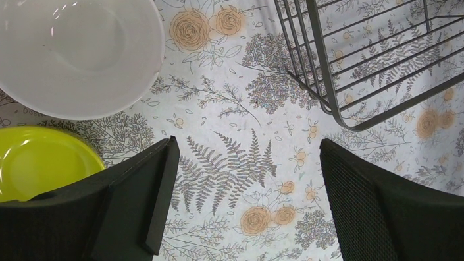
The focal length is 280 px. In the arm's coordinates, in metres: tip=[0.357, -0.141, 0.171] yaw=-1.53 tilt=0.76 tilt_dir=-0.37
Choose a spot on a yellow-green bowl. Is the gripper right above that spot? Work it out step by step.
Yellow-green bowl: at (29, 159)
Spot straight below the gripper: (194, 96)
Error right in the picture ≈ -0.149 m
Error up in the picture ≈ -0.047 m
Picture right, in the arm's axes = (cos(yaw), sin(yaw)) = (cos(-1.53), sin(-1.53)) = (0.041, -0.999)
Picture up, in the arm's axes = (-sin(yaw), cos(yaw)) = (0.999, 0.041)
Move = error right × picture right + error up × picture up = -0.149 × (0.041, -0.999) + (-0.047) × (0.999, 0.041) = (-0.053, 0.147) m
Target = tip + move = (0.357, -0.141) + (-0.053, 0.147) = (0.304, 0.006) m
Distance to move = √((-0.053)² + 0.147²) = 0.156 m
Lined up (within 0.02 m)? 0.156 ≥ 0.02, so no
